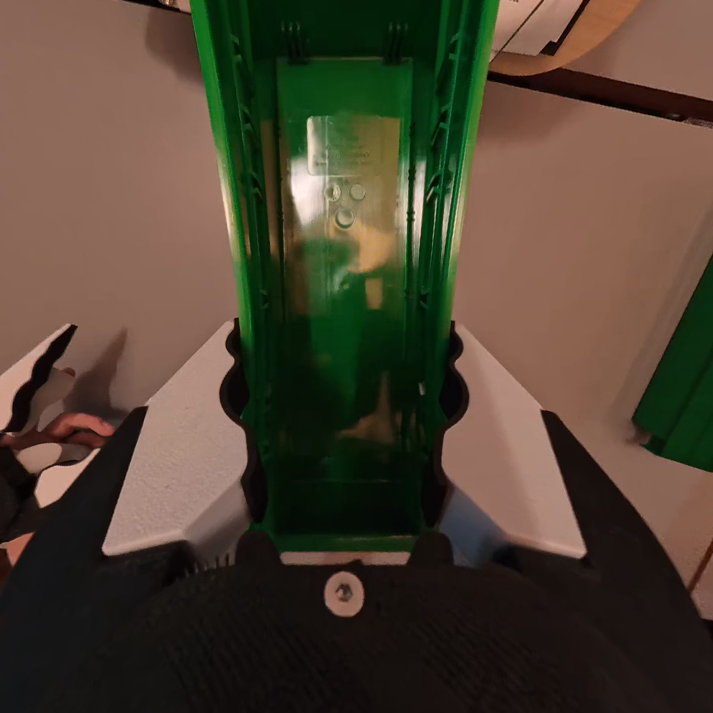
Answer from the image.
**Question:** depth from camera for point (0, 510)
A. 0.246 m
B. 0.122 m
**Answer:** A

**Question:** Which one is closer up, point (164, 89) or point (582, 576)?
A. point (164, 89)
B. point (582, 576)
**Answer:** B

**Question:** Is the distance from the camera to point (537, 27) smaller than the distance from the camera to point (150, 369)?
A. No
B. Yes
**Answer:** B

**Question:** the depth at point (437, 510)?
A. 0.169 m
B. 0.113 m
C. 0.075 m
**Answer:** C

